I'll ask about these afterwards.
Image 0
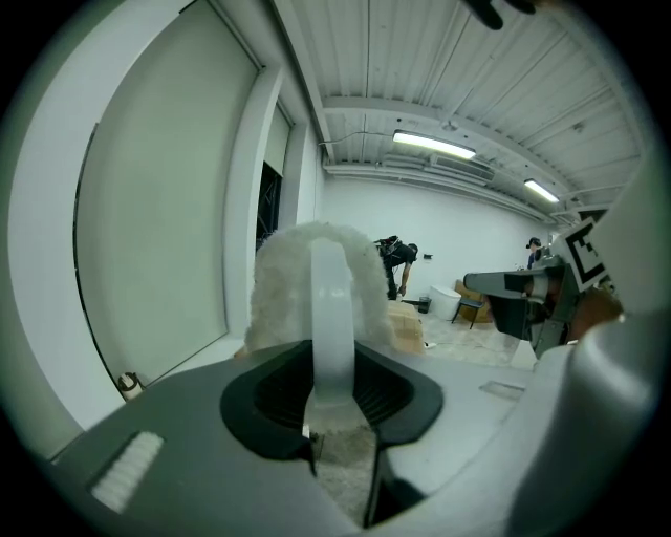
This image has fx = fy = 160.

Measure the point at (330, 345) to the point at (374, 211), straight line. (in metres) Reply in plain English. They're about 3.22 metres apart.
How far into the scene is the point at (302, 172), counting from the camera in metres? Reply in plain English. I'd say 1.67 metres.
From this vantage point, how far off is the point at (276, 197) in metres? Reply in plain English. Looks like 1.65 metres.
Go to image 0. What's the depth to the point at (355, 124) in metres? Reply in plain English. Around 1.82 metres.
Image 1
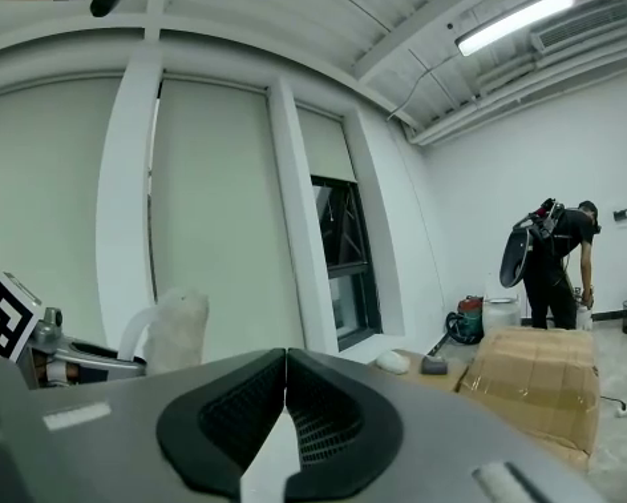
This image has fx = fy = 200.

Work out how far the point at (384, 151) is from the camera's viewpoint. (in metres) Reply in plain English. Somewhere near 1.89 metres.
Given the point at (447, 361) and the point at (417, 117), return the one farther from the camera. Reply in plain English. the point at (417, 117)
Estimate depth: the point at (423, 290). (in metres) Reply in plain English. I'd estimate 1.88 metres.
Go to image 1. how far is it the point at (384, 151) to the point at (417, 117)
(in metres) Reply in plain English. Somewhere around 1.16 metres.
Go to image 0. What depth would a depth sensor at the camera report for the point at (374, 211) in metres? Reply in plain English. The depth is 2.98 metres.
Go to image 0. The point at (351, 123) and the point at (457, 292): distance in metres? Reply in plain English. Close to 3.75 metres.
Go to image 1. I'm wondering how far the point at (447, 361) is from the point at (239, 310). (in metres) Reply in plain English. Looks like 1.12 metres.
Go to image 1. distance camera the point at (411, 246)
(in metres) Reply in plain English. The depth is 1.84 metres.
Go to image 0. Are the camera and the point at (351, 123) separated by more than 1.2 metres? Yes.
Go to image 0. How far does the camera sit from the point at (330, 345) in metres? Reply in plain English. That's 0.08 metres.
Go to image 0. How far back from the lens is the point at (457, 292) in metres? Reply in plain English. Looks like 2.91 metres.
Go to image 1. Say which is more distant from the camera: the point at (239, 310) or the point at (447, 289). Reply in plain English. The point at (447, 289) is the farther one.
